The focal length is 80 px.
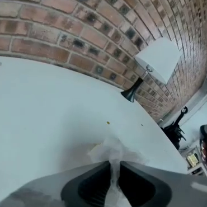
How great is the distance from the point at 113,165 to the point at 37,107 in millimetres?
164

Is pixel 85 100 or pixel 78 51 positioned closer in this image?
pixel 85 100

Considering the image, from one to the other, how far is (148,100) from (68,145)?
37.72 inches

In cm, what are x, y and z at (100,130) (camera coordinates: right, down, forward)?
(-0.6, 5.7, 17.6)

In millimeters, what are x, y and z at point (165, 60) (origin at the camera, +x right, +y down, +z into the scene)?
(265, -203, 306)

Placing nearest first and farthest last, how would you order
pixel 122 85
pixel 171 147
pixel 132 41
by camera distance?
pixel 171 147 → pixel 132 41 → pixel 122 85

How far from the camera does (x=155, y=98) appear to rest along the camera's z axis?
91.7 centimetres

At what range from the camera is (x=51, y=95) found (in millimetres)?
184

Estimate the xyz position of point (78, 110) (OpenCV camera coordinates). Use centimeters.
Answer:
(-5.9, 1.4, 19.2)

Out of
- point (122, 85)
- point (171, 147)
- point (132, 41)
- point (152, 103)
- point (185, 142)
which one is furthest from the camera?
point (185, 142)

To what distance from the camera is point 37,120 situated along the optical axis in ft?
0.394

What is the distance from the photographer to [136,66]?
1.703 feet

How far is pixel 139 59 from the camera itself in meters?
0.381

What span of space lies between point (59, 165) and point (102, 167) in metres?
0.058

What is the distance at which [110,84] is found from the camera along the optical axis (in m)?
0.524

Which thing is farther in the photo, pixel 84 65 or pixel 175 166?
pixel 84 65

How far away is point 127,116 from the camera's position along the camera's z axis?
0.295 meters

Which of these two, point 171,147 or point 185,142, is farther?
point 185,142

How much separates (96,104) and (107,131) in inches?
3.90

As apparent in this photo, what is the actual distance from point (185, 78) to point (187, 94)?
1.108 metres

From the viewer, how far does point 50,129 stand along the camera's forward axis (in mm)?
121

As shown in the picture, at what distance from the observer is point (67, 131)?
135 millimetres

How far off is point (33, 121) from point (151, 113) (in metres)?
1.383
